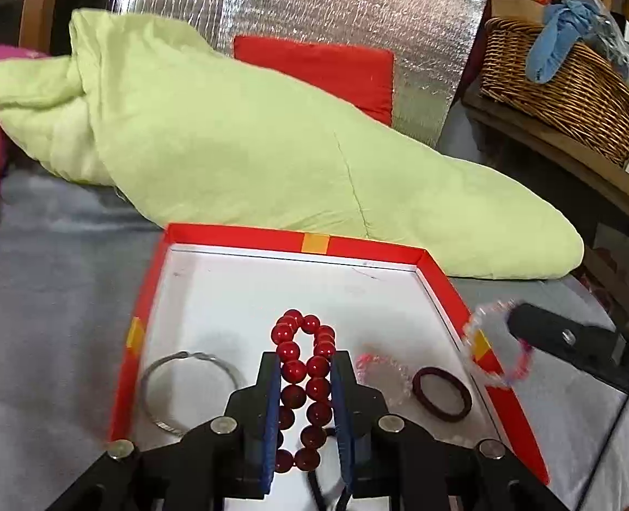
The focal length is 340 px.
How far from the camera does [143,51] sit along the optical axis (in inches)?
11.14

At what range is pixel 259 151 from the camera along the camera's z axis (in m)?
0.296

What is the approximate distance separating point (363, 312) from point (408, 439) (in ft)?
0.709

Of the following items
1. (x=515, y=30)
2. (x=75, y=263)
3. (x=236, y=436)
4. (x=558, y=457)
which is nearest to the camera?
(x=236, y=436)

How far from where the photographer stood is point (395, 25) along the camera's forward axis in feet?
2.391

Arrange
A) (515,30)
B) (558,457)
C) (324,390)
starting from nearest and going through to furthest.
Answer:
(324,390) → (558,457) → (515,30)

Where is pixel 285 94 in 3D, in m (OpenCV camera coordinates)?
(-0.028, -0.163, 0.311)

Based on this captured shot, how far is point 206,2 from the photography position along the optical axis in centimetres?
63.0

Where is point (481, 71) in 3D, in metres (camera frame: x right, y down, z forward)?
(0.471, -0.524, 0.753)

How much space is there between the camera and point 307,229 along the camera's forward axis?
0.338 meters

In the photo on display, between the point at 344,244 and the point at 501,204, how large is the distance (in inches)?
9.46

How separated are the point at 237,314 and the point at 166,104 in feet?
0.652

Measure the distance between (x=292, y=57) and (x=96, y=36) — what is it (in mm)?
556

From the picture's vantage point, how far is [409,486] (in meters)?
0.055

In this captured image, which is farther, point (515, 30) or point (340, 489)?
point (515, 30)

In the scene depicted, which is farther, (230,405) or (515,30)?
(515,30)

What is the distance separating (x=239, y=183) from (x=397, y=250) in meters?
0.174

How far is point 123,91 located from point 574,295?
2.262 feet

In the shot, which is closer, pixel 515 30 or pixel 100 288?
pixel 100 288

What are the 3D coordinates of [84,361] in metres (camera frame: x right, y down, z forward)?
(-0.157, 0.071, 0.181)

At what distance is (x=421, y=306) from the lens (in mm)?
312

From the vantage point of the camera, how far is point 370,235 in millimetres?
357

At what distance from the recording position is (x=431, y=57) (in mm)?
778
